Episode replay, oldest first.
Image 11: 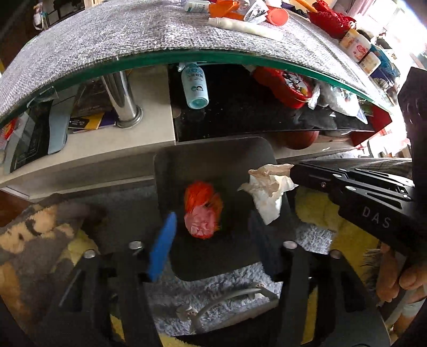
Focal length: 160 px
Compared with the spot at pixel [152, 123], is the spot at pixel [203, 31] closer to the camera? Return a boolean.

True

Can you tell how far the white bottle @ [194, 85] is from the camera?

25.7 cm.

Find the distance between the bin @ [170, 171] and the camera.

22.4 cm.

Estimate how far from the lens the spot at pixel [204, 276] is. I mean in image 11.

18.6 cm.

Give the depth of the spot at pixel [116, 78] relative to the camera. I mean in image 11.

15.5 cm.

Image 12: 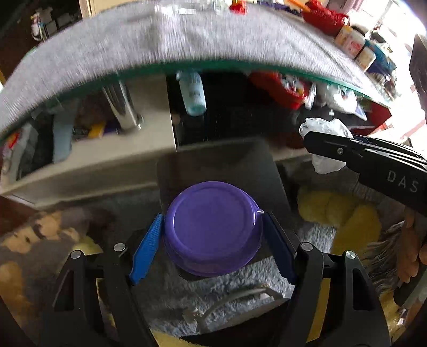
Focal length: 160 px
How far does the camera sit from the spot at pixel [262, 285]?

35.9 cm.

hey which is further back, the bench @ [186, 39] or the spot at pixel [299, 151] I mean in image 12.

The spot at pixel [299, 151].

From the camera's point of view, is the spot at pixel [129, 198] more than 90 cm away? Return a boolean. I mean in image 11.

False

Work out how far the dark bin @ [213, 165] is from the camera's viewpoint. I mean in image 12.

25.0 cm.

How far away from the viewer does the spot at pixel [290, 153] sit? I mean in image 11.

48.2 cm.

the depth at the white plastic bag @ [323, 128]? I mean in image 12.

13.1 cm.

